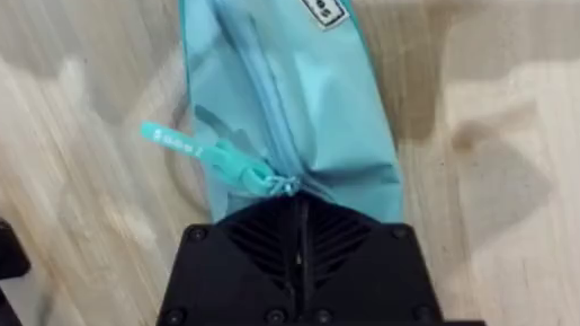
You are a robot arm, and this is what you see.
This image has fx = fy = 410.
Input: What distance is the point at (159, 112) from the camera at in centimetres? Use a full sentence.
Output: The depth of the point at (159, 112) is 26.2 centimetres.
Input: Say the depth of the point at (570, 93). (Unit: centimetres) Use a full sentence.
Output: In this image, the depth of the point at (570, 93) is roughly 21.9 centimetres.
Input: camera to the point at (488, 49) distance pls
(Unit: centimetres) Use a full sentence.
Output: From where the picture was taken, the point at (488, 49) is about 21.9 centimetres away.
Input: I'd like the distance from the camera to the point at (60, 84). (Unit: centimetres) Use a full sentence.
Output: The point at (60, 84) has a depth from the camera of 26.7 centimetres.
